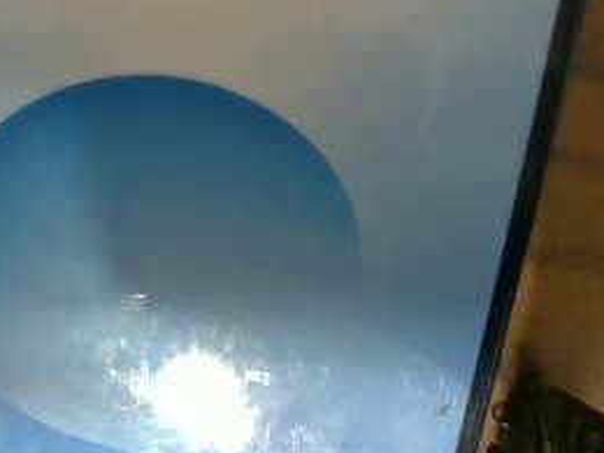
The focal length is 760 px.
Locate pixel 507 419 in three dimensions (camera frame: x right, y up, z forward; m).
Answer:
(0.025, -0.024, 0.105)

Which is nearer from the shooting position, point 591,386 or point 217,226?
point 217,226

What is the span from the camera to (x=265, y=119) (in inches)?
2.92

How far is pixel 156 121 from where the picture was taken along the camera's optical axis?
7.2 centimetres

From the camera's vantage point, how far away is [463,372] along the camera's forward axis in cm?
9.3

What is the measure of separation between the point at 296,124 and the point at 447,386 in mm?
37

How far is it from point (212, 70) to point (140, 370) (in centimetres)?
3.6

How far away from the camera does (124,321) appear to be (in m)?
0.08

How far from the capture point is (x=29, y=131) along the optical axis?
7.0 centimetres

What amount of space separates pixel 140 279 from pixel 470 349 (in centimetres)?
3.8

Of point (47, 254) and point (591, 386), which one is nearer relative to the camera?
point (47, 254)

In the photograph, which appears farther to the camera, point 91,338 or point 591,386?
point 591,386

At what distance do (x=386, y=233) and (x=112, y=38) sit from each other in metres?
0.04

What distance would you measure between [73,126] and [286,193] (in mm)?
23

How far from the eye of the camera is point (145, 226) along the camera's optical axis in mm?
77

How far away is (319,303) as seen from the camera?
8.5 centimetres

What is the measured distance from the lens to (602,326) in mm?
102

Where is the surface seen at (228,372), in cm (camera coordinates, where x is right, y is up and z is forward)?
(-0.9, -1.6, 8.7)

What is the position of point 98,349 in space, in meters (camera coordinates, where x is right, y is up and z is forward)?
(-0.023, -0.014, 0.083)

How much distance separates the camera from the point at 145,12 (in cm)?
6.7
